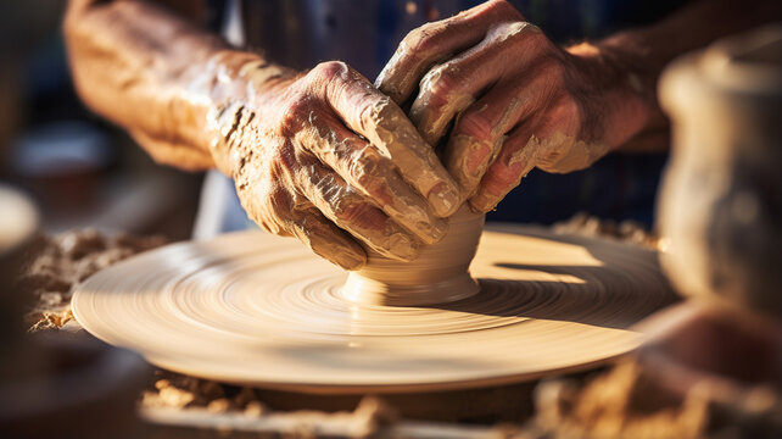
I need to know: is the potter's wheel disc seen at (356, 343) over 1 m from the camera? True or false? False.
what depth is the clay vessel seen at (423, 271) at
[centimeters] 81.1
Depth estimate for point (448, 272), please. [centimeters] 81.7
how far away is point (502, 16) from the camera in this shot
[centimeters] 78.3
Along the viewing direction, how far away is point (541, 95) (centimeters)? 78.3
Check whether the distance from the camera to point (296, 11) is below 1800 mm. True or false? True.
